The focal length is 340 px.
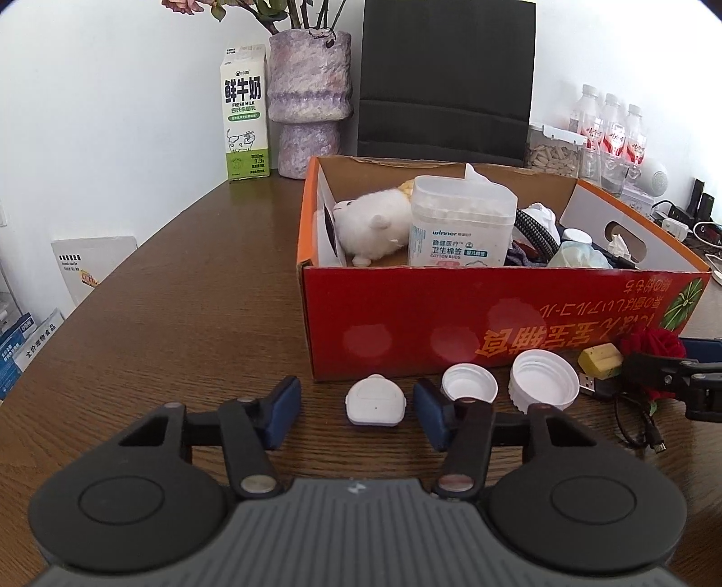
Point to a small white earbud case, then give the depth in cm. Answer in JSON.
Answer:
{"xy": [377, 402], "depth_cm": 15.3}

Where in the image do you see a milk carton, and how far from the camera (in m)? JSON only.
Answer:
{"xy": [244, 118], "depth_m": 0.460}

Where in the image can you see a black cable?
(651, 434)

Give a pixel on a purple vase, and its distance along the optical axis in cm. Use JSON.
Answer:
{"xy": [309, 104], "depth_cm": 42.1}

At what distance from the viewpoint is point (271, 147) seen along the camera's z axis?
522 millimetres

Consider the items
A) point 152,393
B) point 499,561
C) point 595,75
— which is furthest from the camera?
point 595,75

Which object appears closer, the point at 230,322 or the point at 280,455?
the point at 280,455

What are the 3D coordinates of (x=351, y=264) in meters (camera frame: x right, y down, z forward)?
(-0.006, -0.031, 0.274)

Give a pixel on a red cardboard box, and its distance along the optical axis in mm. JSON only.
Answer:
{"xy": [451, 325], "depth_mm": 156}

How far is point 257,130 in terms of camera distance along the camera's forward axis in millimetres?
477

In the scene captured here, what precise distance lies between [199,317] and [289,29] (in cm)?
41.7

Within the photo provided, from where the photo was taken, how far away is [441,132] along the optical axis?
440 mm

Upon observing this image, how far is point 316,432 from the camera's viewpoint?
153 millimetres

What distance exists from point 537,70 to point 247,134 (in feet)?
1.73

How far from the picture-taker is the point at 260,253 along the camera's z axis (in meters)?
0.30

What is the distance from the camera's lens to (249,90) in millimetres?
436

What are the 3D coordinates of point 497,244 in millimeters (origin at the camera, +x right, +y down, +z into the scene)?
(87, -36, 195)

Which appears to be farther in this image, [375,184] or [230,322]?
[375,184]

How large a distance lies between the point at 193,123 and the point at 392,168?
18.96 inches

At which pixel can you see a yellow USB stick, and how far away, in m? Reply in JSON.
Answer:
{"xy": [600, 360], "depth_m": 0.171}

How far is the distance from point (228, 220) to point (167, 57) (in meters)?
0.47

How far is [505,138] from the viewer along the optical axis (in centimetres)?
42.7

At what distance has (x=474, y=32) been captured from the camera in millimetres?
345
